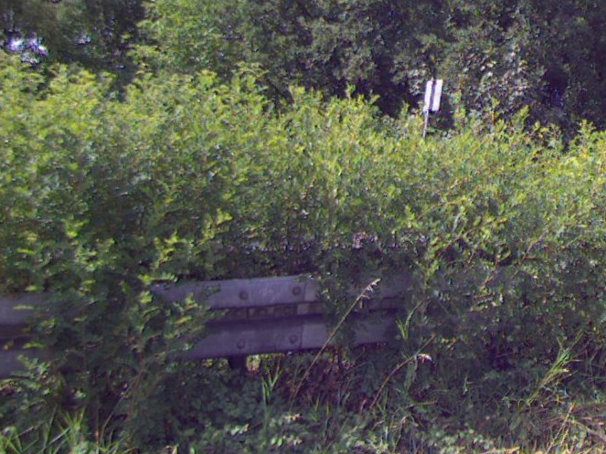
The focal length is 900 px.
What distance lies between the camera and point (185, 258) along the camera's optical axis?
3586 millimetres

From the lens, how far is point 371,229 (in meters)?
3.83

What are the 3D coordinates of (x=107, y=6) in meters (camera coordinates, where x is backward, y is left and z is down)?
(-40.51, 8.26, -9.17)

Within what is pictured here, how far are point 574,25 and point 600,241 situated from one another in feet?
57.3

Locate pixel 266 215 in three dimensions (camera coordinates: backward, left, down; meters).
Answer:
(-3.92, 0.14, -0.05)

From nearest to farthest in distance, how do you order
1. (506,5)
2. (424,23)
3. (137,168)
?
1. (137,168)
2. (424,23)
3. (506,5)

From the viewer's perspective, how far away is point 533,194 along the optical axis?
13.8 ft

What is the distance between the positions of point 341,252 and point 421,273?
355mm

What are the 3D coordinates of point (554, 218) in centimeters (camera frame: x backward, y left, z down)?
(-366, -105, -3)

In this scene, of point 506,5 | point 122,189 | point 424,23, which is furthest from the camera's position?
point 506,5

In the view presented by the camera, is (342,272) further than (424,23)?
No

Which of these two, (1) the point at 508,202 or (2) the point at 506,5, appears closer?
(1) the point at 508,202

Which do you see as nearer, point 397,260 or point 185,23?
point 397,260

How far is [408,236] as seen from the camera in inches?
158

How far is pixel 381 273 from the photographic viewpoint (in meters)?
3.90

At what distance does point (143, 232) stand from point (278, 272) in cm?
64

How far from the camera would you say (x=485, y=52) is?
19.0m

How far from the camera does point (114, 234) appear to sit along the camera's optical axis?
11.7ft

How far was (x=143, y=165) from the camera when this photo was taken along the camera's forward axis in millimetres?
3736

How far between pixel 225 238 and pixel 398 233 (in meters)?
0.73

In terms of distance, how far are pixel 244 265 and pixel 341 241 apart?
428 millimetres

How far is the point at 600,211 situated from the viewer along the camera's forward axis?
415cm

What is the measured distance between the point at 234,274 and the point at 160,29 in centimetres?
2519
